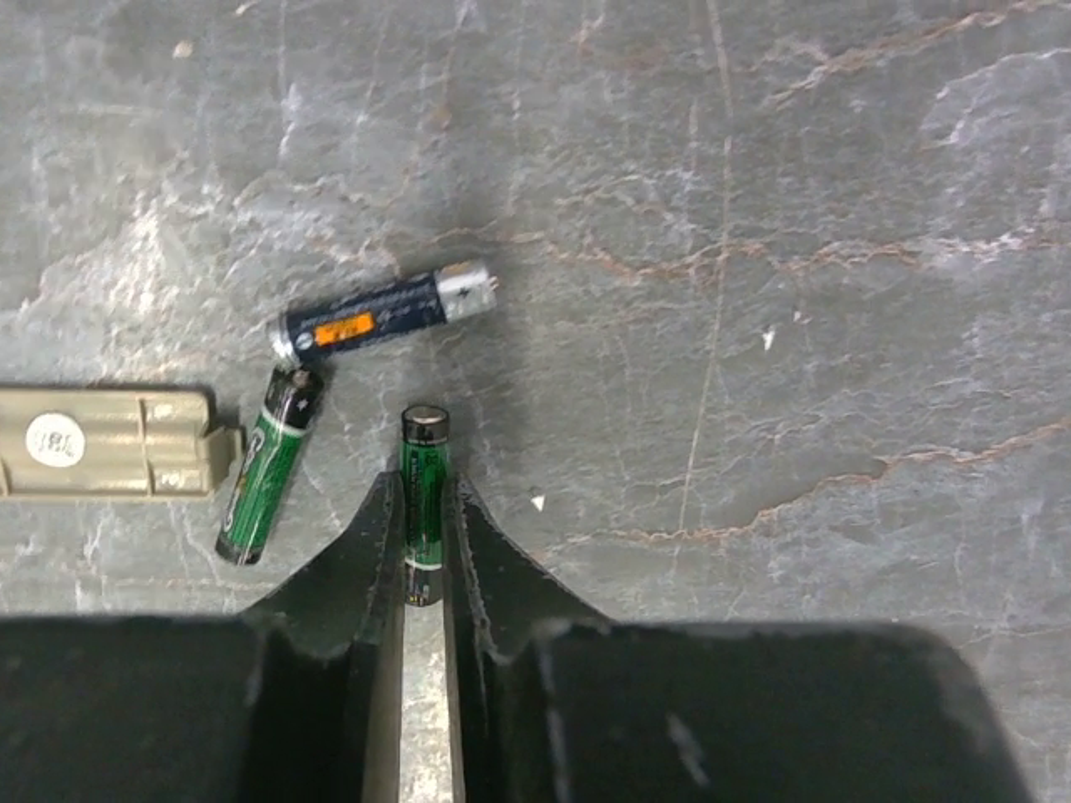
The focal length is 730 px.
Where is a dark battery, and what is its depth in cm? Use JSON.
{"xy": [449, 293], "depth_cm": 12.9}
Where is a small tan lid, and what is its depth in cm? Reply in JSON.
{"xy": [25, 444], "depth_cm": 14.4}
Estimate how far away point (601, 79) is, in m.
0.125
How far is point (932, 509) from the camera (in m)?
0.163
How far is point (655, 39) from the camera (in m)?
0.123
